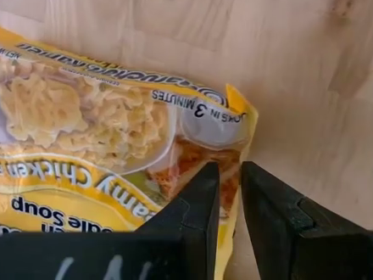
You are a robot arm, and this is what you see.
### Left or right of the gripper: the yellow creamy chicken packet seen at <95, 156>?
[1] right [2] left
2

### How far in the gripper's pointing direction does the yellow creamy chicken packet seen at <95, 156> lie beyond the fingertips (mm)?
6 mm

